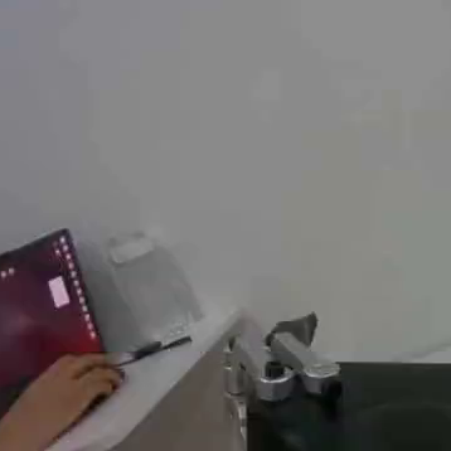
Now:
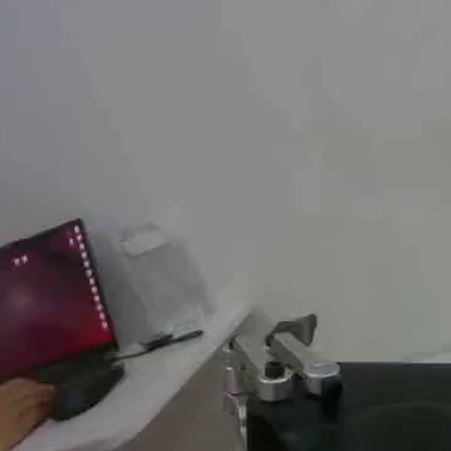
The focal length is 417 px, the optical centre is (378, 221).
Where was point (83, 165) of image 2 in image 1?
[68, 175]
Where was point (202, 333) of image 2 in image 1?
[191, 339]
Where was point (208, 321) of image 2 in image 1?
[197, 328]
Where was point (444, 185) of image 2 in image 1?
[428, 184]
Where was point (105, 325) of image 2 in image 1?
[93, 335]
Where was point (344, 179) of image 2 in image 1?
[329, 181]
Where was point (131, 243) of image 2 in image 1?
[118, 252]
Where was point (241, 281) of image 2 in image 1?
[229, 286]
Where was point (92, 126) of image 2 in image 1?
[76, 136]
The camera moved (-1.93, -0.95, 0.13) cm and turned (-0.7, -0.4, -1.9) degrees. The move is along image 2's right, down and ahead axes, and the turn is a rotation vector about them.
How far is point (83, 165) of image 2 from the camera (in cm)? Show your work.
Match in image 1: (68, 175)
Lens distortion: small
Corrected for the turn = (68, 175) rotated by (0.7, 0.4, 1.9) degrees = (74, 160)
Disparity in x = 74 − 83 = -9 px, too small to triangulate
Depth ≈ 77.7 cm
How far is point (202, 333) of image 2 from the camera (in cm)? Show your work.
Match in image 1: (191, 339)
Lens distortion: small
Corrected for the turn = (191, 339) rotated by (0.7, 0.4, 1.9) degrees = (191, 327)
Disparity in x = 191 − 202 = -11 px
Pixels from centre = 191 − 378 = -187 px
Depth = (focal length × move right − pixels from centre × move ahead) / disparity = (417 × (-1.93) − (-187) × 0.13) / (-11) = (-804.81 − (-24.31)) / (-11) = -780.5 / (-11) = 71.0 cm
